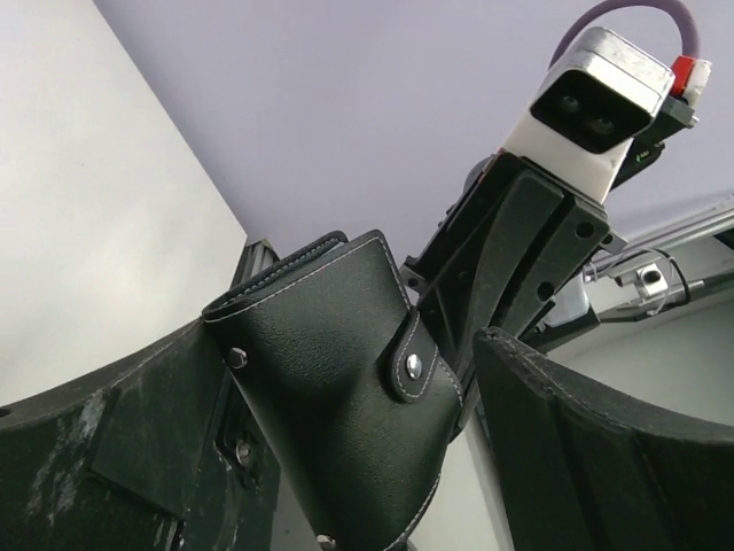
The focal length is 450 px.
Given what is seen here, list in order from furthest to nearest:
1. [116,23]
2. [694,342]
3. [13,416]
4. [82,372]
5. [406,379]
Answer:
[694,342] → [116,23] → [82,372] → [406,379] → [13,416]

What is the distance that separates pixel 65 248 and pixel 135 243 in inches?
3.49

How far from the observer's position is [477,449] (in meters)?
2.542

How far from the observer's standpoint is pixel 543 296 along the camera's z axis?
8.36 inches

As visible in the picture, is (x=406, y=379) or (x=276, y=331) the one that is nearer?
(x=276, y=331)

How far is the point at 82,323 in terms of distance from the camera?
0.339 metres

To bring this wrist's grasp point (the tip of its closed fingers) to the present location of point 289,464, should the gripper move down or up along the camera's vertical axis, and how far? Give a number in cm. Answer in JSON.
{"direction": "down", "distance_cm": 4.0}

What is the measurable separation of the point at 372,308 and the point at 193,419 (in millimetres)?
62

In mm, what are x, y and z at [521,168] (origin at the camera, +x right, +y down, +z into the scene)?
(70, -52, 207)

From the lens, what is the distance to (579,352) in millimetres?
2953

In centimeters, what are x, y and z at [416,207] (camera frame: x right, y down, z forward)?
(7.8, -12.3, 75.0)

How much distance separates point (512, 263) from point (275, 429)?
12.9 centimetres

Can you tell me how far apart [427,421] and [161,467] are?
90mm

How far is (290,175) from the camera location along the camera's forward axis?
705 millimetres

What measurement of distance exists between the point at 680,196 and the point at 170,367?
0.889 meters

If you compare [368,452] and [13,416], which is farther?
[368,452]

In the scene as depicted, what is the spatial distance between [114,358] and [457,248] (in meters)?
0.289

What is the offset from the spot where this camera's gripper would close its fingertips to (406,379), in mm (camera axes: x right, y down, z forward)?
(19, 15, 4)

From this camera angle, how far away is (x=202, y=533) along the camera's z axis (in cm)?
37.6

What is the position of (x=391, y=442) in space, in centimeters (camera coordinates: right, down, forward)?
(0.7, 5.5, 15.2)

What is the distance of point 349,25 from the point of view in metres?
0.596

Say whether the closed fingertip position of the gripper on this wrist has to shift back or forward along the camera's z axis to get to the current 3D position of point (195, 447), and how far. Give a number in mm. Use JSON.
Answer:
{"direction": "back", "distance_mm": 28}

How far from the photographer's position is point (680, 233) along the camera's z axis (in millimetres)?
780

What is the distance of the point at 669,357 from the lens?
8.926 feet

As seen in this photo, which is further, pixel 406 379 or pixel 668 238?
pixel 668 238

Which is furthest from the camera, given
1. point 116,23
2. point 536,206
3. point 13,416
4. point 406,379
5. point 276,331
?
point 116,23

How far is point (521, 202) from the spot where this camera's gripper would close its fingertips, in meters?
0.107
